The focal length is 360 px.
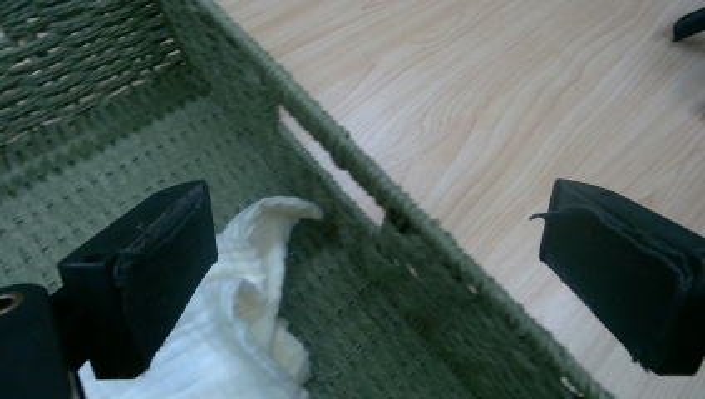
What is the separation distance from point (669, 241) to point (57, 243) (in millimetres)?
291

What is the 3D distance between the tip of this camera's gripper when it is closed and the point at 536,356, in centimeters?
6.6

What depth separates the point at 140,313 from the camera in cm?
6.4

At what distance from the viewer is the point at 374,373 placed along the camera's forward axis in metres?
0.205

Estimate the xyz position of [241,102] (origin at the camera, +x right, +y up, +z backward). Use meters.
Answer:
(-0.067, 0.059, -0.219)

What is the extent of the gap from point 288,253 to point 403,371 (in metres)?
0.098

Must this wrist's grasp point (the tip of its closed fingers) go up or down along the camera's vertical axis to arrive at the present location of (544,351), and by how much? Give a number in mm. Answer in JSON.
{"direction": "down", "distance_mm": 39}

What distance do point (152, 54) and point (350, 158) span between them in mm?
223

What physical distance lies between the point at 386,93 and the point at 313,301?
0.183 m

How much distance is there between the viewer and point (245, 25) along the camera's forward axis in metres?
0.332

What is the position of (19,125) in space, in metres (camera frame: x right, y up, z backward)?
(-0.231, 0.051, -0.248)

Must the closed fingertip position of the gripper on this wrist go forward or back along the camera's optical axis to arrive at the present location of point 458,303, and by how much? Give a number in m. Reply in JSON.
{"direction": "forward", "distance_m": 0.025}

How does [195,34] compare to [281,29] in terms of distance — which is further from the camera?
[281,29]

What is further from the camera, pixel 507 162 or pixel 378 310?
pixel 507 162

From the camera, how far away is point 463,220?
0.848ft

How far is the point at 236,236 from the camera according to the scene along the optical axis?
18.8 centimetres

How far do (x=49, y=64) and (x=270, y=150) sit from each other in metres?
0.155

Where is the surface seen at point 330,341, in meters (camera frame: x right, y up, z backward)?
(-0.013, -0.083, -0.210)

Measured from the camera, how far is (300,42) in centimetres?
32.7

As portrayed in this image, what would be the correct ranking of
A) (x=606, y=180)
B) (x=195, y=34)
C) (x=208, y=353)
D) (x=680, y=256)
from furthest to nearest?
(x=606, y=180) → (x=195, y=34) → (x=208, y=353) → (x=680, y=256)

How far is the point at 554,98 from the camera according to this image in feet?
1.042

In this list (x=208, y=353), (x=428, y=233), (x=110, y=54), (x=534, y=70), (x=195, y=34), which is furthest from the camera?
(x=534, y=70)

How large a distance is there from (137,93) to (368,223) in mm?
227

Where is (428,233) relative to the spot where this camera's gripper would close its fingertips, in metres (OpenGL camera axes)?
(0.016, -0.004, -0.010)

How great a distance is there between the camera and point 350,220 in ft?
0.612

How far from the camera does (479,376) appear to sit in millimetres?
175

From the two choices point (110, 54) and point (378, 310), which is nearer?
point (378, 310)
